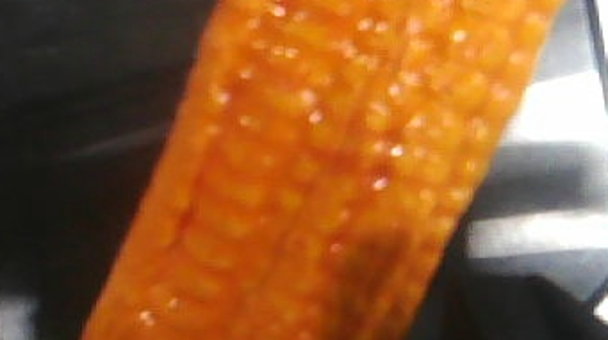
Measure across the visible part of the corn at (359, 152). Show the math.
Real span ≈ 3.6 cm
Endpoints: (189, 82), (469, 197)
Span in pixels = sqrt((469 - 189)^2 + (197 - 82)^2) = 303 px
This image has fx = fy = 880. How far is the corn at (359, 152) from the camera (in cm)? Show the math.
Depth = focal length * real span / span in pixels = 880 * 3.6 / 303 = 10.5 cm
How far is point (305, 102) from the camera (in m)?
0.10
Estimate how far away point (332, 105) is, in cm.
9.9
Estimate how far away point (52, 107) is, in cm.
14.5
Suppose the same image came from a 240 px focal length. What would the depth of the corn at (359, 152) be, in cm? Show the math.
Depth = focal length * real span / span in pixels = 240 * 3.6 / 303 = 2.9 cm
